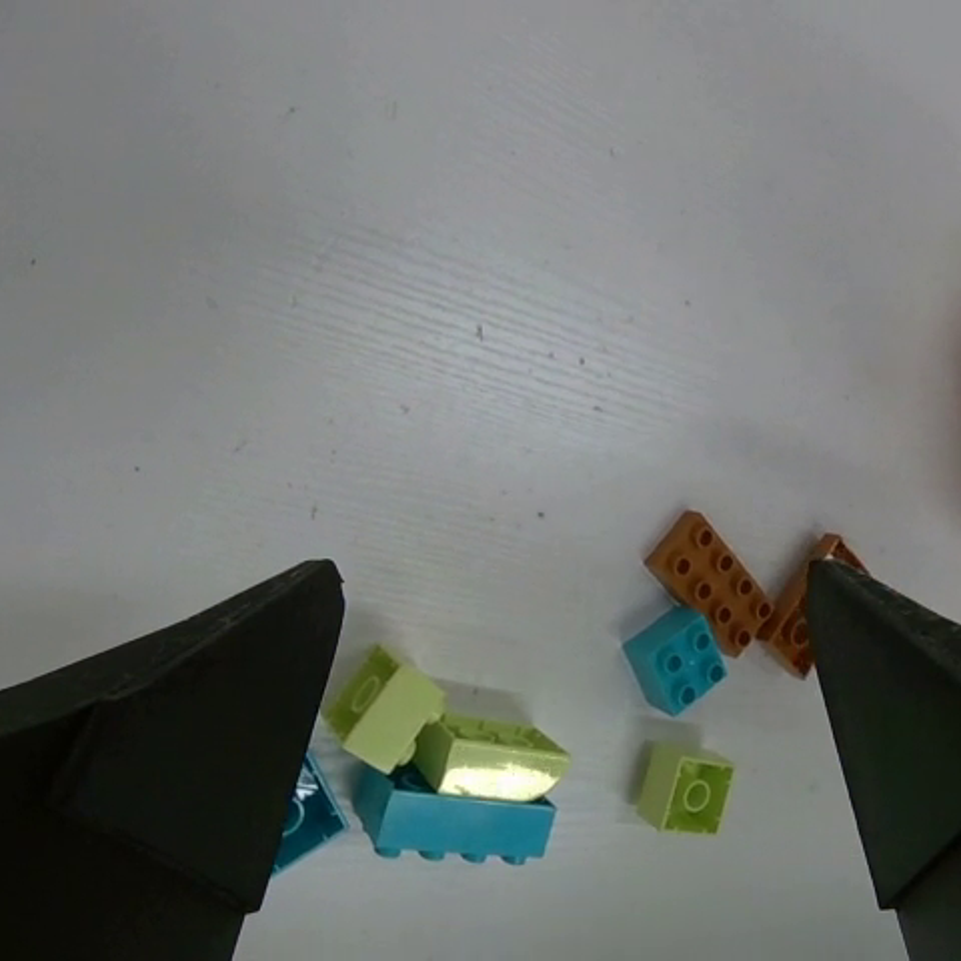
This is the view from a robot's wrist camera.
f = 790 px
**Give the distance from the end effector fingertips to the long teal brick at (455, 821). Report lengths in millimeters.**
154 mm

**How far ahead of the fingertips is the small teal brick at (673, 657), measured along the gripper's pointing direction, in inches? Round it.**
3 in

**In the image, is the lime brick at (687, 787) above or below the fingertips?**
below

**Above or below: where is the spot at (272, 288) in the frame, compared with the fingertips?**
above

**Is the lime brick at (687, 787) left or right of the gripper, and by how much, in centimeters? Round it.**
4 cm right

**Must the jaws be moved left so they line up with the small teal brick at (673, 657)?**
no

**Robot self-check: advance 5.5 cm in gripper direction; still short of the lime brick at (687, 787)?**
no

